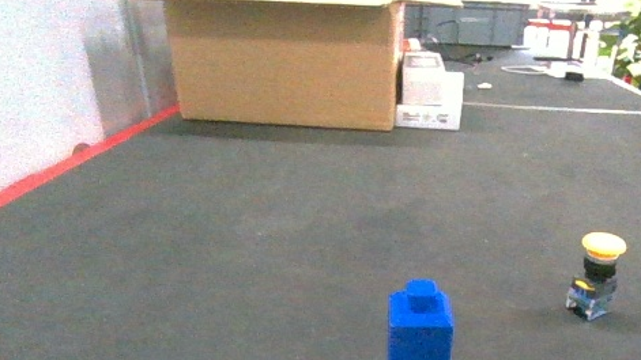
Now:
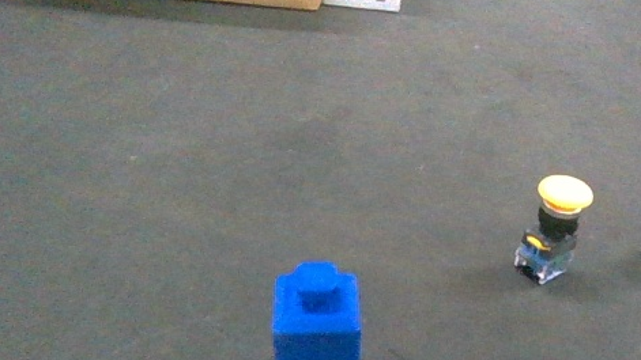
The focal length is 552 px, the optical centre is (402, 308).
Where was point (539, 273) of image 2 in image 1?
[587, 311]
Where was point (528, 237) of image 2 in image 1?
[576, 281]
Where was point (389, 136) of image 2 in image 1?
[458, 219]
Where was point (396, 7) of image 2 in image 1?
[456, 126]
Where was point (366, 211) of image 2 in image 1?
[443, 270]
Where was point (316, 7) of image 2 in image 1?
[390, 128]
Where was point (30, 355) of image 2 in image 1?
[201, 358]
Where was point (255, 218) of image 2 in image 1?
[356, 274]
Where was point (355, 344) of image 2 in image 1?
[449, 338]
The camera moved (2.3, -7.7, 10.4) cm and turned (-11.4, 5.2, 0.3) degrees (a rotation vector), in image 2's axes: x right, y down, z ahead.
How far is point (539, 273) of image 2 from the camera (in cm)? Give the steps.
Same point in image 1: (587, 311)
Lens distortion: small
Corrected for the turn = (587, 311) rotated by (11.4, -5.2, -0.3) degrees = (535, 200)
Shift in y = 200 - 273 = -73 px
Pixels from centre = 200 - 308 = -108 px
Depth = (focal length × move down - pixels from centre × move ahead) / shift = (552 × (-7.7) - (-108) × 10.4) / (-73) = (-4250.4 - (-1123.2)) / (-73) = -3127.2 / (-73) = 42.8 cm
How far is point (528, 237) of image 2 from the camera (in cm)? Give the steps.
Same point in image 1: (576, 281)
Lens distortion: small
Corrected for the turn = (576, 281) rotated by (11.4, -5.2, -0.3) degrees = (526, 170)
Shift in y = 170 - 237 = -67 px
Pixels from centre = 170 - 308 = -138 px
Depth = (focal length × move down - pixels from centre × move ahead) / shift = (552 × (-7.7) - (-138) × 10.4) / (-67) = (-4250.4 - (-1435.2)) / (-67) = -2815.2 / (-67) = 42.0 cm
